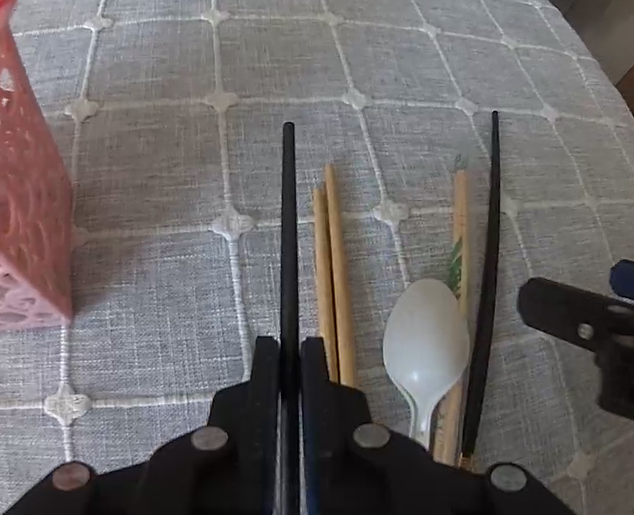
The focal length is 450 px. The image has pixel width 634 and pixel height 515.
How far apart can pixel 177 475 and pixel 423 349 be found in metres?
0.122

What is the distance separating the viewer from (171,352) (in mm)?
160

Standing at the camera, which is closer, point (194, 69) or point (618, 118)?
point (194, 69)

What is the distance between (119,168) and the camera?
0.184 metres

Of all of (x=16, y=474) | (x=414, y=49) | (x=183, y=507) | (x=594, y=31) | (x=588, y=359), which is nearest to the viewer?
(x=183, y=507)

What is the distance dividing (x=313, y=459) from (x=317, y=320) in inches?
4.21

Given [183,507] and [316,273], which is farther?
[316,273]

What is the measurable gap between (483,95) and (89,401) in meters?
0.271

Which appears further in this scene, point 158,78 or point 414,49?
point 414,49

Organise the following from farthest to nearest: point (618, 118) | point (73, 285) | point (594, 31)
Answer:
point (594, 31), point (618, 118), point (73, 285)

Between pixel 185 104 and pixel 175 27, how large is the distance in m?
0.063

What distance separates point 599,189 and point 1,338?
0.340 meters

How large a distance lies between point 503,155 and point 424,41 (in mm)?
96

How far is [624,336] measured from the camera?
10.0 centimetres

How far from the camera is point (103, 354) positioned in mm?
153

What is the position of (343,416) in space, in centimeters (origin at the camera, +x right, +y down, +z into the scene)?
(0.5, 3.1, 8.2)

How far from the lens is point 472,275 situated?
202 millimetres

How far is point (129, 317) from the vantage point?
0.528 feet

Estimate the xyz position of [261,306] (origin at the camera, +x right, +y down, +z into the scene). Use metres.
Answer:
(-0.022, 0.019, 0.174)

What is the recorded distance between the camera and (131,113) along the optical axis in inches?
7.72

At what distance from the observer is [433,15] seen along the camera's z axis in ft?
0.931

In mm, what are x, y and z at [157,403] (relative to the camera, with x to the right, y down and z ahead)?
(-58, 54, 151)

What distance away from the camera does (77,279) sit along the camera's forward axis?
0.161 meters
